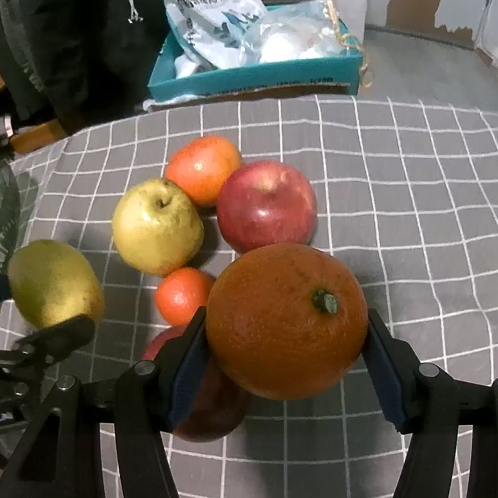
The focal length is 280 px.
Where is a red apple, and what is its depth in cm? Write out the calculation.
Location: (266, 203)
Endpoints: (216, 212), (315, 197)
Span in pixels = √((315 − 216)² + (212 − 197)²) = 100 px
True span ≈ 6.6 cm
Distance from the camera = focal length × true span / span in pixels = 280 × 6.6 / 100 = 18.5 cm
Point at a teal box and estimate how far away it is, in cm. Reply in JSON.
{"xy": [327, 70], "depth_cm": 38.4}
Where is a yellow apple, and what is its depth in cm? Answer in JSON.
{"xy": [156, 224], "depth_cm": 16.2}
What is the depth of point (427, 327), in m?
0.190
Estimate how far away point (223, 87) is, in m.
0.392
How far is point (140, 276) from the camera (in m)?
0.222
